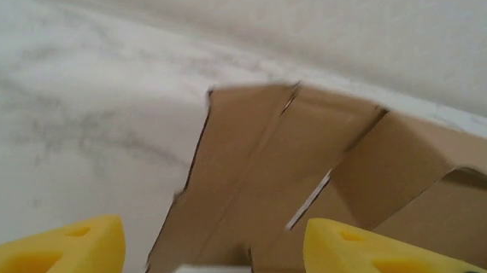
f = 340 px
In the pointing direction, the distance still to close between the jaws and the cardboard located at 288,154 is 7.7 cm.
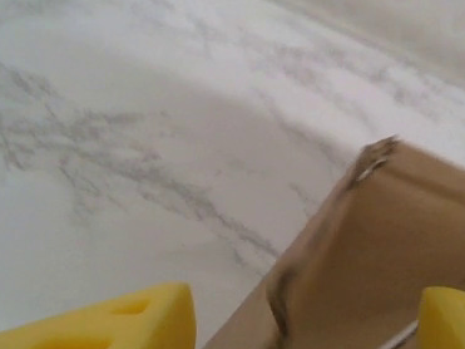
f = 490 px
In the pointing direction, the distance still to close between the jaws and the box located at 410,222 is 3.3 cm.
